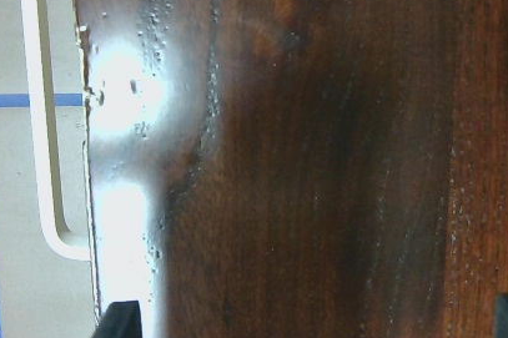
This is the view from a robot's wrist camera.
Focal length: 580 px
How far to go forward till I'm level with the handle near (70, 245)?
The handle near (70, 245): 128 millimetres.

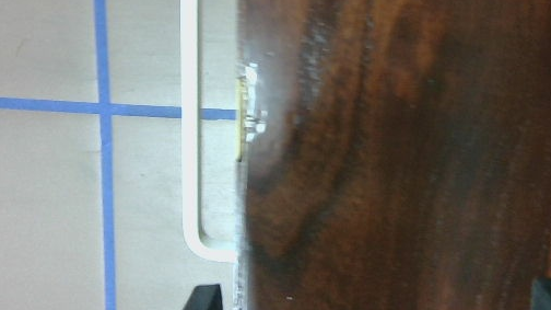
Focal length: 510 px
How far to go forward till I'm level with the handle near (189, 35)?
The handle near (189, 35): 285 millimetres.

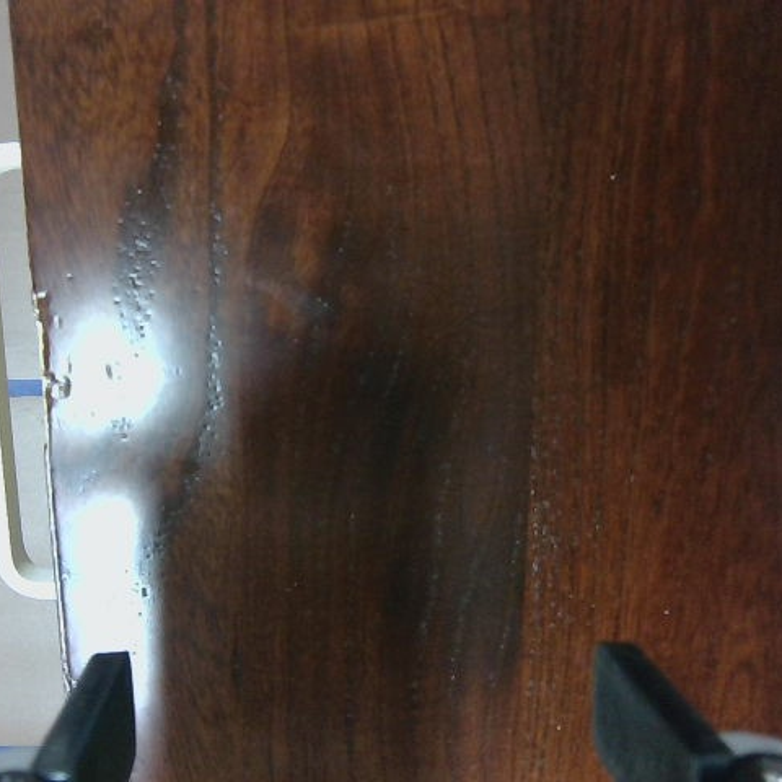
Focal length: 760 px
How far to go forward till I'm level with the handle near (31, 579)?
The handle near (31, 579): 126 millimetres.

